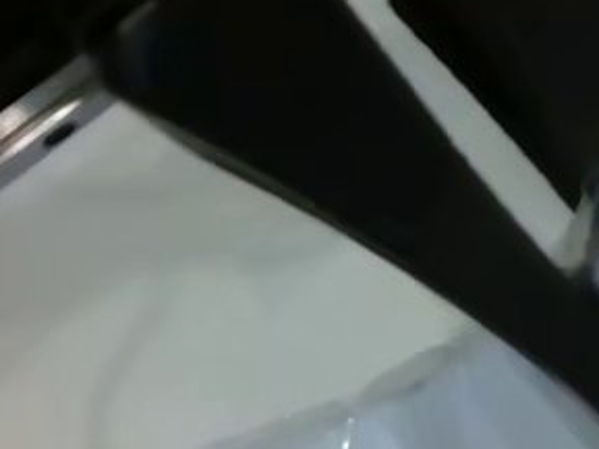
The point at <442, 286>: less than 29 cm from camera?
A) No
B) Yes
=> B)
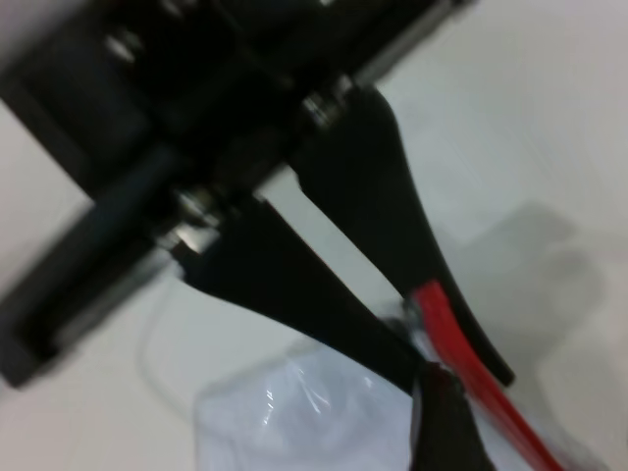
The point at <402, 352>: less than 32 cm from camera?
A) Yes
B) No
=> A)
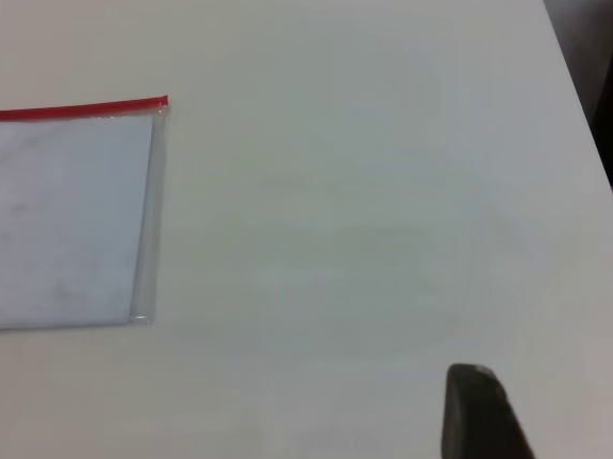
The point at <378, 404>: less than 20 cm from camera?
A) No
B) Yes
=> A)
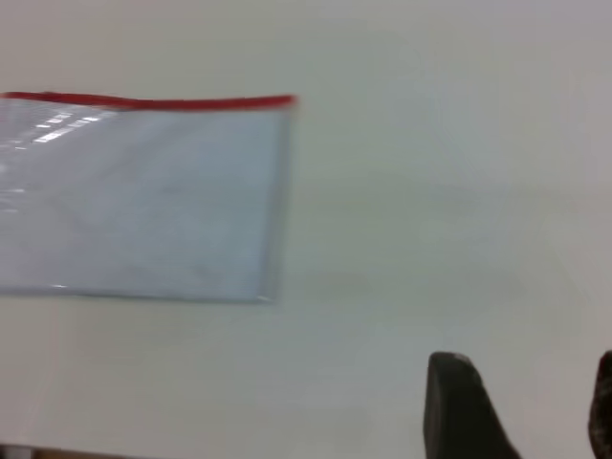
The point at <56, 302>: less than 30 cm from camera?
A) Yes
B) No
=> B)
